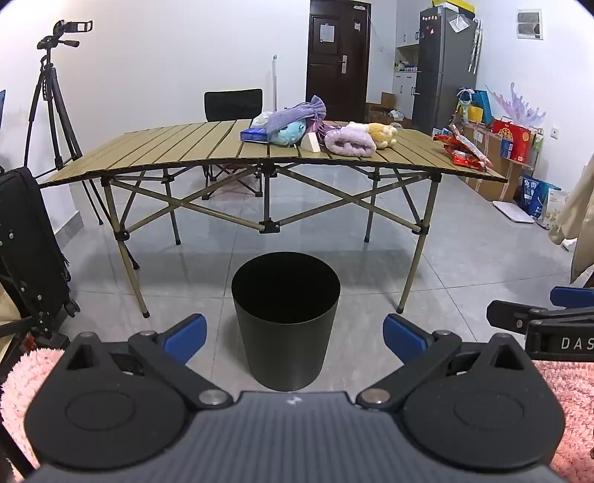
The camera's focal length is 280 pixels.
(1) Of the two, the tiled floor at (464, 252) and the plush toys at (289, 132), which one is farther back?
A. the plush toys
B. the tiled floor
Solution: B. the tiled floor
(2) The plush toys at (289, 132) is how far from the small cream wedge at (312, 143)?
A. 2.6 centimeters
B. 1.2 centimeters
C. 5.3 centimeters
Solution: C. 5.3 centimeters
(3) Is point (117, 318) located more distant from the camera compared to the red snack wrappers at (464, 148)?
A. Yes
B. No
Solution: A. Yes
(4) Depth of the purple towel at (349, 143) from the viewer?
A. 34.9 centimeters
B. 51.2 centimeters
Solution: B. 51.2 centimeters
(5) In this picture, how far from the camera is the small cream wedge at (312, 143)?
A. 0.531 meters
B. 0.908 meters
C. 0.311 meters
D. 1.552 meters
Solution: A. 0.531 meters
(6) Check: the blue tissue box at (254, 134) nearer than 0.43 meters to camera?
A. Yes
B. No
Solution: B. No
